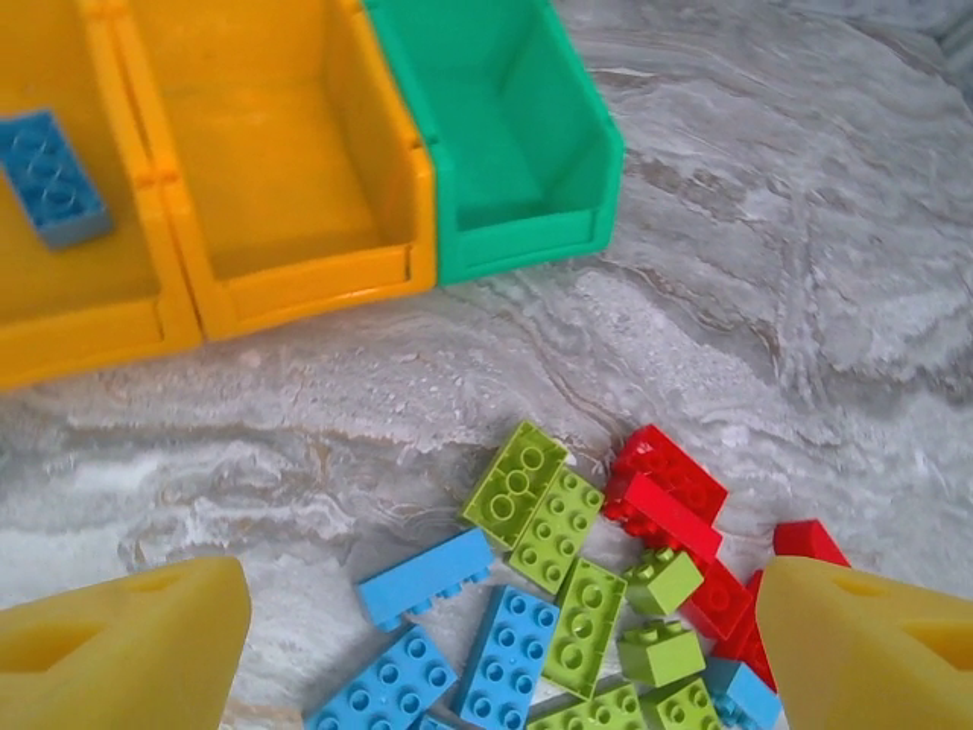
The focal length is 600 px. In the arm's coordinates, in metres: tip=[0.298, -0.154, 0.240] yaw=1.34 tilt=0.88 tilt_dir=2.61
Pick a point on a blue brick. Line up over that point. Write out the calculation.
Blue brick: at (403, 589)
Going straight down, the gripper lands at: (348, 601)
Error right in the image ≈ 0.020 m
Error up in the image ≈ 0.005 m
Image right, in the arm's axes = (cos(yaw), sin(yaw)) = (cos(1.34), sin(1.34)) = (0.229, 0.973)
Image up, in the arm's axes = (-sin(yaw), cos(yaw)) = (-0.973, 0.229)
Move = error right · image right + error up · image up = 0.020 · (0.229, 0.973) + 0.005 · (-0.973, 0.229) = (0.000, 0.021) m
Target = tip + move = (0.298, -0.154) + (0.000, 0.021) = (0.298, -0.133) m
Length of the move = √(0.000² + 0.021²) = 0.021 m
Lined up before moving (within 0.02 m)? 0.021 ≥ 0.02, so no
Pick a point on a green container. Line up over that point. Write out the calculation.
Green container: at (519, 130)
Going straight down, the gripper lands at: (348, 601)
Error right in the image ≈ 0.087 m
Error up in the image ≈ 0.305 m
Image right, in the arm's axes = (cos(yaw), sin(yaw)) = (cos(1.34), sin(1.34)) = (0.229, 0.973)
Image up, in the arm's axes = (-sin(yaw), cos(yaw)) = (-0.973, 0.229)
Move = error right · image right + error up · image up = 0.087 · (0.229, 0.973) + 0.305 · (-0.973, 0.229) = (-0.277, 0.154) m
Target = tip + move = (0.298, -0.154) + (-0.277, 0.154) = (0.021, 0.000) m
Length of the move = √((-0.277)² + 0.154²) = 0.317 m
Lined up before moving (within 0.02 m)? 0.317 ≥ 0.02, so no
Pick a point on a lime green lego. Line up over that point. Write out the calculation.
Lime green lego: at (593, 592)
Going straight down, the gripper lands at: (348, 601)
Error right in the image ≈ 0.130 m
Error up in the image ≈ 0.005 m
Image right, in the arm's axes = (cos(yaw), sin(yaw)) = (cos(1.34), sin(1.34)) = (0.229, 0.973)
Image up, in the arm's axes = (-sin(yaw), cos(yaw)) = (-0.973, 0.229)
Move = error right · image right + error up · image up = 0.130 · (0.229, 0.973) + 0.005 · (-0.973, 0.229) = (0.025, 0.128) m
Target = tip + move = (0.298, -0.154) + (0.025, 0.128) = (0.323, -0.026) m
Length of the move = √(0.025² + 0.128²) = 0.130 m
Lined up before moving (within 0.02 m)? 0.130 ≥ 0.02, so no
